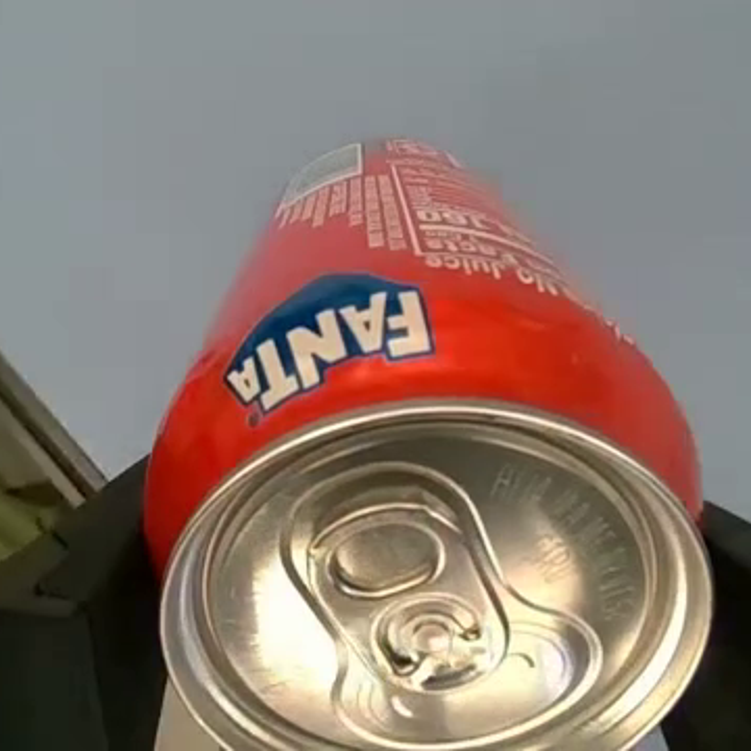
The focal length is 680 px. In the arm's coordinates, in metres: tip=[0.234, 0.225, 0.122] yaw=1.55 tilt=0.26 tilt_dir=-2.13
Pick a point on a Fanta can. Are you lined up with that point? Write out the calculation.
Fanta can: pixel (430, 437)
Where the gripper would land: (405, 492)
Error right in the image ≈ 0.008 m
Error up in the image ≈ 0.023 m
Image right, in the arm's axes = (cos(yaw), sin(yaw)) = (cos(1.55), sin(1.55)) = (0.021, 1.000)
Image up, in the arm's axes = (-sin(yaw), cos(yaw)) = (-1.000, 0.021)
Move = error right × image right + error up × image up = 0.008 × (0.021, 1.000) + 0.023 × (-1.000, 0.021) = (-0.023, 0.008) m
New position = tip + move = (0.234, 0.225) + (-0.023, 0.008) = (0.211, 0.233) m
Distance to move = √((-0.023)² + 0.008²) = 0.024 m
Lined up (within 0.02 m)? 0.024 ≥ 0.02, so no
